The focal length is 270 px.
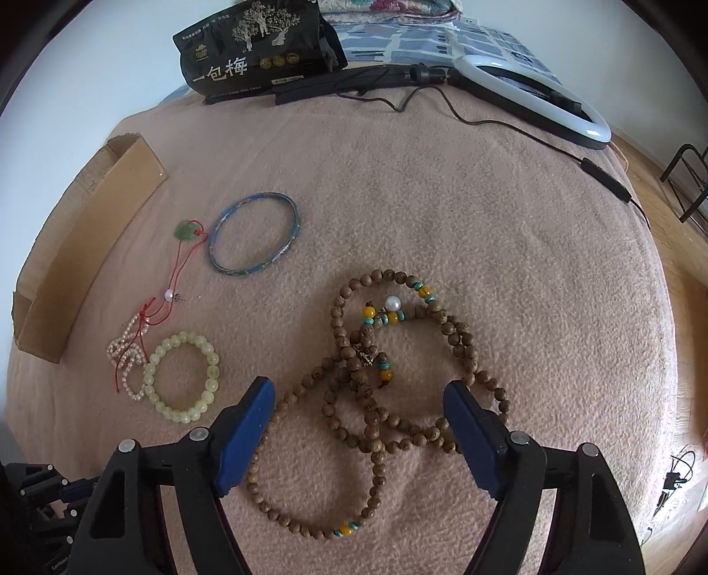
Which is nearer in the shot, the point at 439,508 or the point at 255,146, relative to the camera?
the point at 439,508

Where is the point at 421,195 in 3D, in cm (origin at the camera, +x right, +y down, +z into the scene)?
(4.5, -7.7, 17.2)

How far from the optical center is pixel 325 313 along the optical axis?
0.146 meters

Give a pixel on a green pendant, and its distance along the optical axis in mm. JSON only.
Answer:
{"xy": [186, 231], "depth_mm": 184}

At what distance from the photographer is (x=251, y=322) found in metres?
0.148

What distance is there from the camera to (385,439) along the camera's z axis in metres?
0.119

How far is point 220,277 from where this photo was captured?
0.163m

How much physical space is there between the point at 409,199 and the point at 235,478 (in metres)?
0.180

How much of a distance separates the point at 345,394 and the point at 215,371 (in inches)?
2.95

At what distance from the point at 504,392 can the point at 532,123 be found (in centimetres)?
29.6

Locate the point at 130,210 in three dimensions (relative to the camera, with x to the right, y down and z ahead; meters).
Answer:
(-0.233, -0.100, 0.196)

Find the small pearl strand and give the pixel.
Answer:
[126,354]

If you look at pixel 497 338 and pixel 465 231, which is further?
pixel 465 231

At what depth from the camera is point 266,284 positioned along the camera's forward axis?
0.157 m

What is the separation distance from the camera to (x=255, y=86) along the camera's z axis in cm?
25.9

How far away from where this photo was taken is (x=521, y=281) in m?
0.142

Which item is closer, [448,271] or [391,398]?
[391,398]

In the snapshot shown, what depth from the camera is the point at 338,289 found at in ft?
0.497

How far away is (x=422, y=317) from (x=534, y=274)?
3.18 inches
